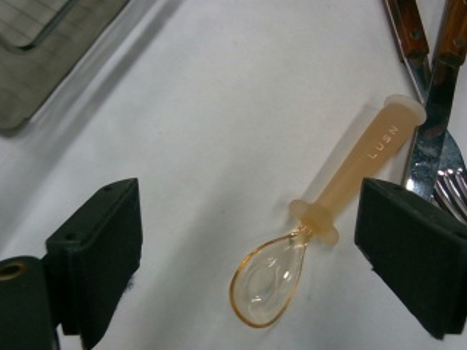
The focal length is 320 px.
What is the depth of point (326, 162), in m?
0.161
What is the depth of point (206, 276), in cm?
14.8
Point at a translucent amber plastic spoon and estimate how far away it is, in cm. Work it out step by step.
Location: (264, 282)
Opposite edges: (240, 317), (405, 96)
Size in the image = √((405 − 240)² + (317 − 96)²) = 276 px
True size ≈ 13.8 cm
Distance = focal length × true size / size in the image = 320 × 13.8 / 276 = 16.0 cm
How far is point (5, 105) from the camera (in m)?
0.140
